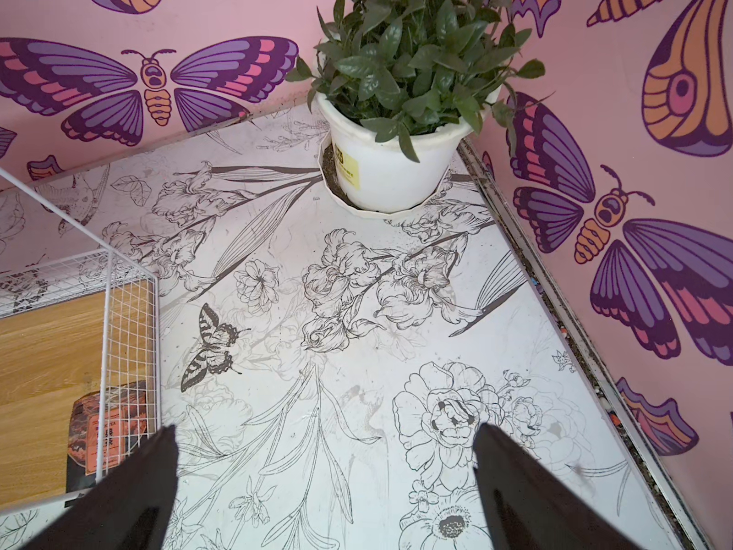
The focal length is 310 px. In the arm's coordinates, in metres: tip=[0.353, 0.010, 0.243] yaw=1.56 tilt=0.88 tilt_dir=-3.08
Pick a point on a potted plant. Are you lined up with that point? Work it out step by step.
Potted plant: pixel (389, 167)
Going straight down, the gripper lands at: (347, 426)
Gap right in the picture: about 0.047 m
Gap up in the picture: about 0.210 m
Picture right, in the arm's axes = (cos(yaw), sin(yaw)) = (cos(1.56), sin(1.56)) = (0.011, 1.000)
Picture up, in the arm's axes = (-sin(yaw), cos(yaw)) = (-1.000, 0.011)
Move = gap right * picture right + gap up * picture up = 0.047 * (0.011, 1.000) + 0.210 * (-1.000, 0.011) = (-0.209, 0.049) m
Target = tip + move = (0.353, 0.010) + (-0.209, 0.049) = (0.144, 0.059) m
Length of the move = sqrt((-0.209)^2 + 0.049^2) = 0.215 m
Lined up (within 0.02 m)? 0.215 >= 0.02, so no
